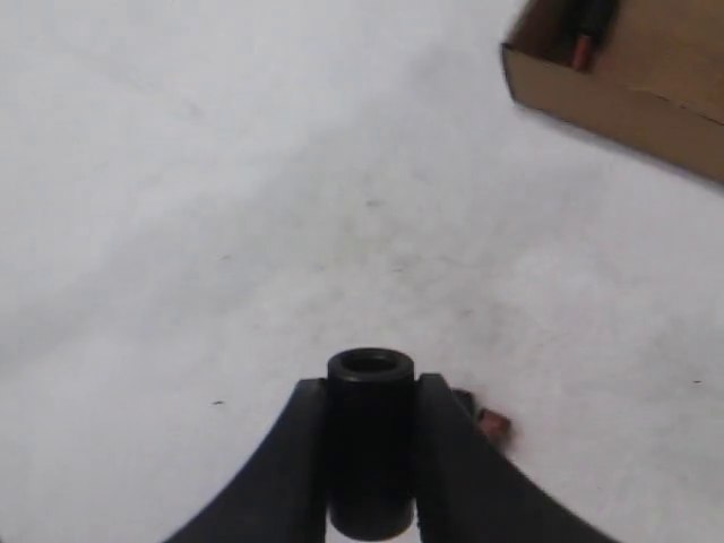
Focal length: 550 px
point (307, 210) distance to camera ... 34.6 centimetres
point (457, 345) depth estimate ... 29.1 centimetres
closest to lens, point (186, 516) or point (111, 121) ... Point (186, 516)
